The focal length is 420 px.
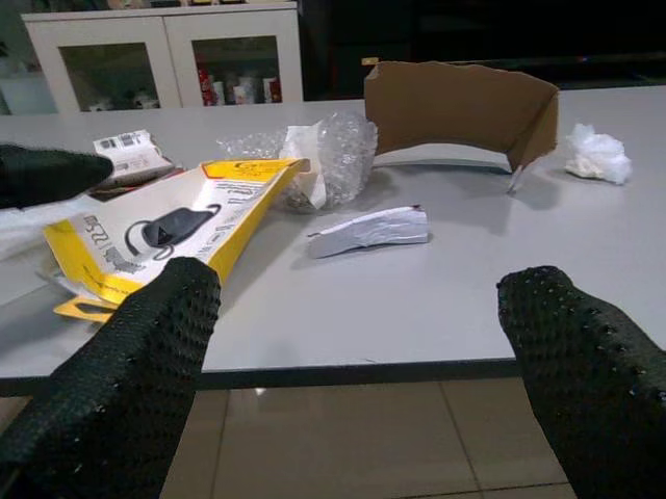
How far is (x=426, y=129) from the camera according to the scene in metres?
0.464

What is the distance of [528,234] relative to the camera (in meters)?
0.351

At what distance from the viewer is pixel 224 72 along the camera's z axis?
4.020 feet

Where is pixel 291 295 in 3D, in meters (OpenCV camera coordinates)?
(-0.028, 0.035, 0.294)

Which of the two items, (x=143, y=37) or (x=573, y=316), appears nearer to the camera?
(x=573, y=316)

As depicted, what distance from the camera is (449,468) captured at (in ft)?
2.832

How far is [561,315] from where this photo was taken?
0.250 ft

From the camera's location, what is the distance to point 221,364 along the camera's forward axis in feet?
0.791

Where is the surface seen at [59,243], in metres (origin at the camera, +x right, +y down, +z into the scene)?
(-0.173, -0.002, 0.265)

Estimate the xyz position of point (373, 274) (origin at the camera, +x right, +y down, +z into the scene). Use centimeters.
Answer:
(3.0, 2.1, 31.1)

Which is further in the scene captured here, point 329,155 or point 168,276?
point 329,155

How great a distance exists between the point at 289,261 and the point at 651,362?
0.284m

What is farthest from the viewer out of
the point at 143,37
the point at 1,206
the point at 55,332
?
the point at 143,37

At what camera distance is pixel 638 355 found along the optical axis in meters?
0.062

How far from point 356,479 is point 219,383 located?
0.733 m

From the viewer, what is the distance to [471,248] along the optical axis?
336mm

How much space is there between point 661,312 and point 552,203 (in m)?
0.164

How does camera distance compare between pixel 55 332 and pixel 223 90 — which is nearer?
pixel 55 332

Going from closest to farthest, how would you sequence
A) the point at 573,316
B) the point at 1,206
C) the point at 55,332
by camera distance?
the point at 573,316, the point at 1,206, the point at 55,332

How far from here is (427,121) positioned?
45.0 centimetres

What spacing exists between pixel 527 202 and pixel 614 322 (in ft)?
1.211

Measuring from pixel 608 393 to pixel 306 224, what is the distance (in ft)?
1.090

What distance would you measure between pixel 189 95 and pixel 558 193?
1.059 m
